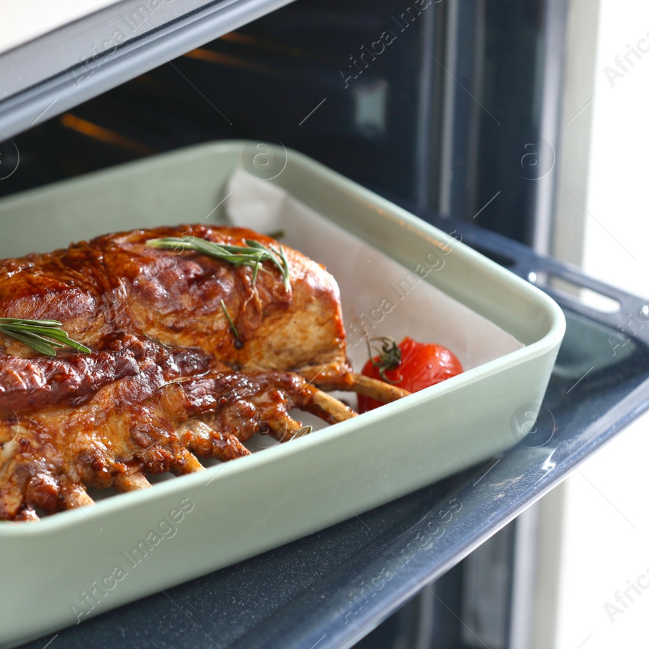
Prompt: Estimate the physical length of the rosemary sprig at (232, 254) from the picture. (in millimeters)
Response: approx. 66 mm

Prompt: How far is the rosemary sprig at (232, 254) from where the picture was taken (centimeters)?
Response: approx. 71.1 cm

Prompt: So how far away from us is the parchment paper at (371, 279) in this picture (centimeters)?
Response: approx. 78.6 cm

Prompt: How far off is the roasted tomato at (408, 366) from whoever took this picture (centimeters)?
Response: approx. 73.5 cm

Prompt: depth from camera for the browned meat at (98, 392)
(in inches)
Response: approx. 26.0 in

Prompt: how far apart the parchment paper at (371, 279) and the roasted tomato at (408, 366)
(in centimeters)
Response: approx. 6.7 cm

